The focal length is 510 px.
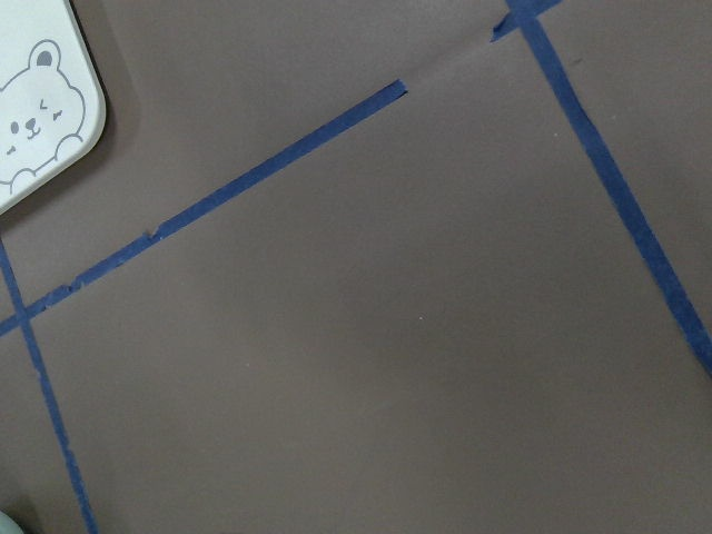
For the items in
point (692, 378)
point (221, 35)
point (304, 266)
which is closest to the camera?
point (692, 378)

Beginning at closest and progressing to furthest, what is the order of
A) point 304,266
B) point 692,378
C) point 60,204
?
1. point 692,378
2. point 304,266
3. point 60,204

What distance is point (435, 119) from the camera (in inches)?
11.29

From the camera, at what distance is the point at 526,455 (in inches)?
10.60

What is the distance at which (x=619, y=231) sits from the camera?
10.11 inches

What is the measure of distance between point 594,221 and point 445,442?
0.462 feet

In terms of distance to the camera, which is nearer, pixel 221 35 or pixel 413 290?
pixel 413 290

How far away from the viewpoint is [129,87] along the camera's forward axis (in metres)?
0.355

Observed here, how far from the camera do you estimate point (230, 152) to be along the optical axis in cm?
32.8

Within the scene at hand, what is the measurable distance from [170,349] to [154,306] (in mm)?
32

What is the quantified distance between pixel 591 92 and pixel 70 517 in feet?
1.421

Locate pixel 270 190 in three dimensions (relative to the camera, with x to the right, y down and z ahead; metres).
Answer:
(-0.054, -0.046, 0.319)

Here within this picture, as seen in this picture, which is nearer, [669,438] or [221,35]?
[669,438]

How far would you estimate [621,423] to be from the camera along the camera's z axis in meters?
0.255

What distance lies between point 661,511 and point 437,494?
10.9 cm

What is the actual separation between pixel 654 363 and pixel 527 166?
4.57 inches

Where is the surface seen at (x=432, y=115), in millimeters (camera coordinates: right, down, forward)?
(42, -84, 288)

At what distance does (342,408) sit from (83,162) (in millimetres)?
253

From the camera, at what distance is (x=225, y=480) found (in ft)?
1.071

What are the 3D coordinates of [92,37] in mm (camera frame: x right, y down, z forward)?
(-189, -163, 367)

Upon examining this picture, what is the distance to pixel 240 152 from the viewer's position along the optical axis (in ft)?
1.071

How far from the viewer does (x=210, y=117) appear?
33.4 centimetres

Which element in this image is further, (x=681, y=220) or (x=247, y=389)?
(x=247, y=389)
